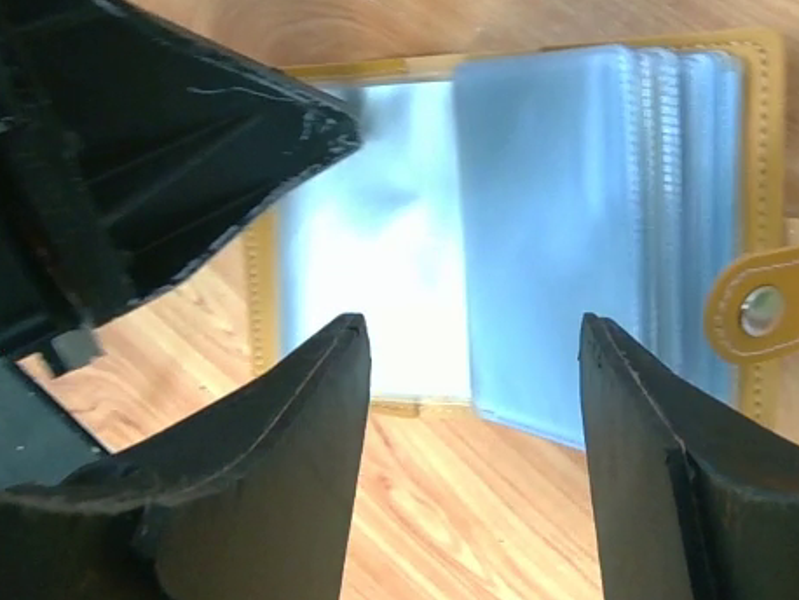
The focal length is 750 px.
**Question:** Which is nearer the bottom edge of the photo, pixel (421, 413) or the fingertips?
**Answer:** pixel (421, 413)

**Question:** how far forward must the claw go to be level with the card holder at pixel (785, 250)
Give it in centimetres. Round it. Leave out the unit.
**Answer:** 2

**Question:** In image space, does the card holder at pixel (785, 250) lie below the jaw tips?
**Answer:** no

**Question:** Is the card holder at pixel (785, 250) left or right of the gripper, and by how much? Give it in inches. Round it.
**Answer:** 3 to the right

